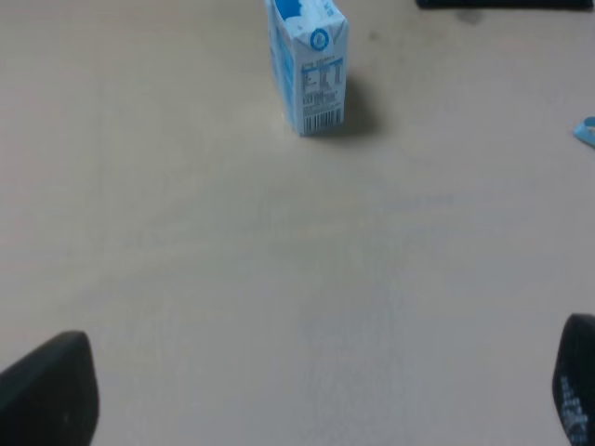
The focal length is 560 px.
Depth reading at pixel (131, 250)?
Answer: 38.9cm
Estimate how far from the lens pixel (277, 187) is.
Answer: 41.2cm
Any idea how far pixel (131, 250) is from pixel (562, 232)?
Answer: 29.5cm
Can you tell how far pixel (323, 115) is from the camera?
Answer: 42.6cm
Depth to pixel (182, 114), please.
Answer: 44.6cm
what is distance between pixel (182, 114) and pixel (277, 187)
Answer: 10.2cm
